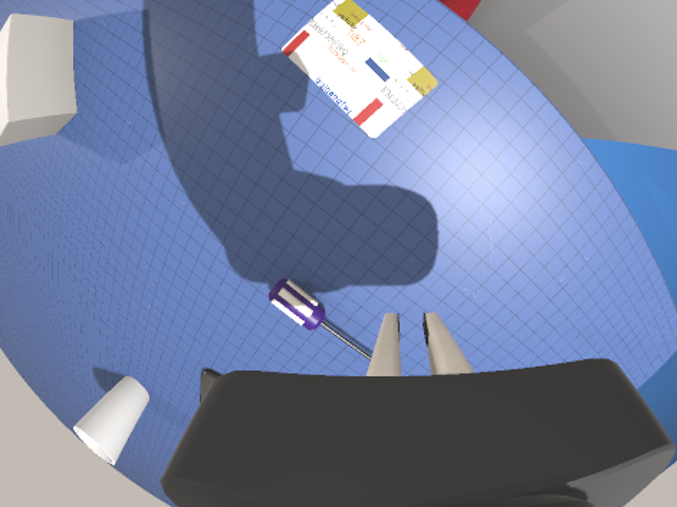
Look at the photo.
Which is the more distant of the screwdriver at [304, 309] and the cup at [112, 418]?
the cup

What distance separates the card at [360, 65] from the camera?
about 16.0 centimeters

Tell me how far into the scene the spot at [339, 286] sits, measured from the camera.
about 21.7 centimeters

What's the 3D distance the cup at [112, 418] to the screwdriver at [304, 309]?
about 30.1 centimeters

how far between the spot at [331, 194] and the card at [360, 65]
about 8.4 centimeters

